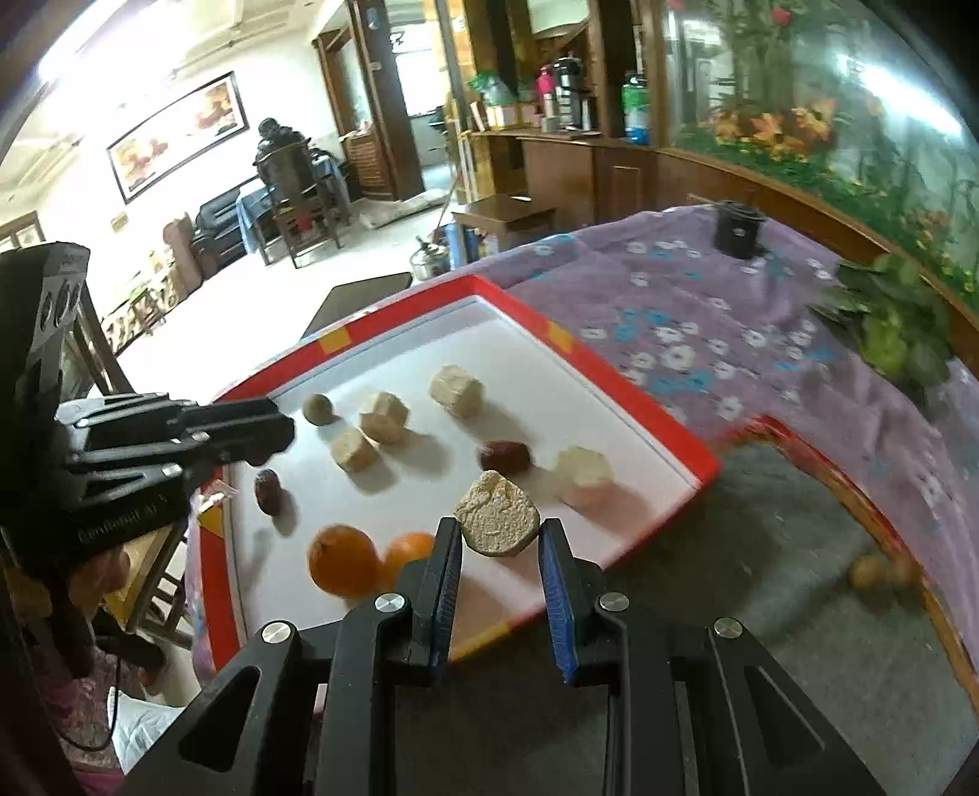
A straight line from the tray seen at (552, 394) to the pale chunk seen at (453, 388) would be 6.4 cm long.
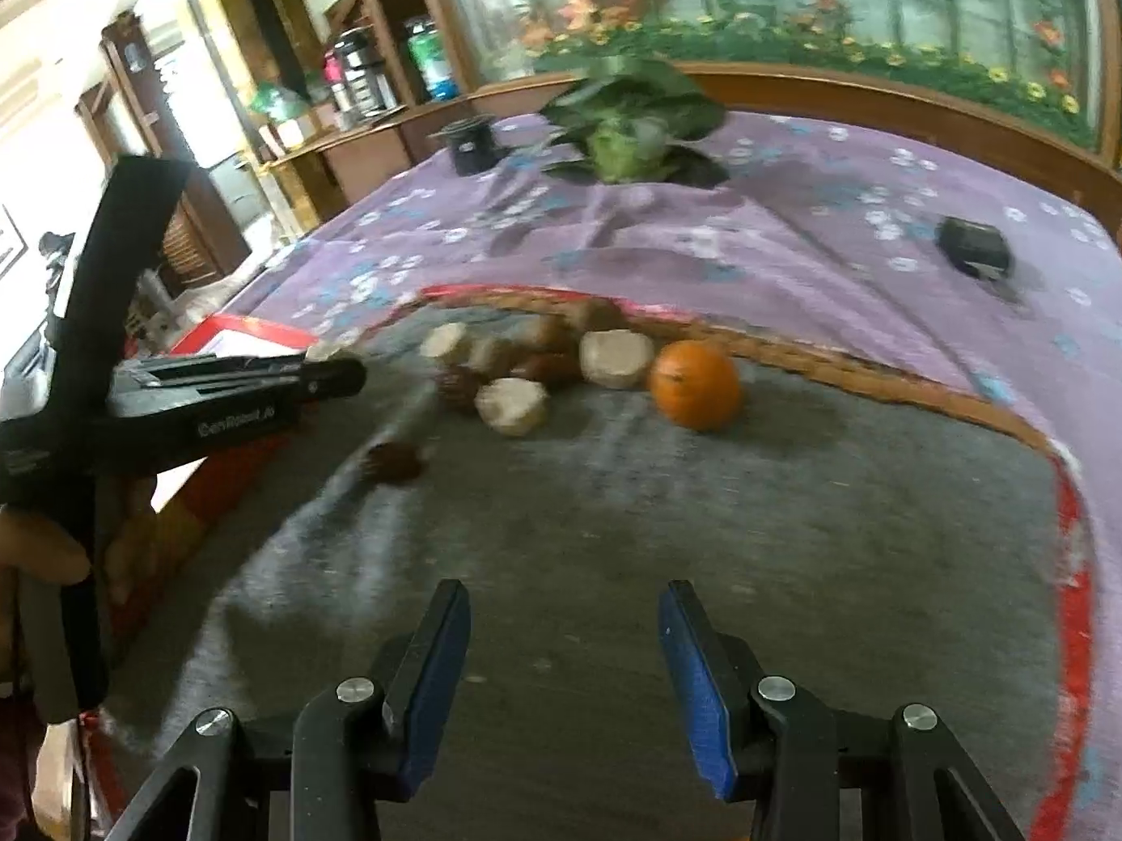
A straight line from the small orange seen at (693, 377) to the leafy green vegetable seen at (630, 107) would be 28.1 cm long.
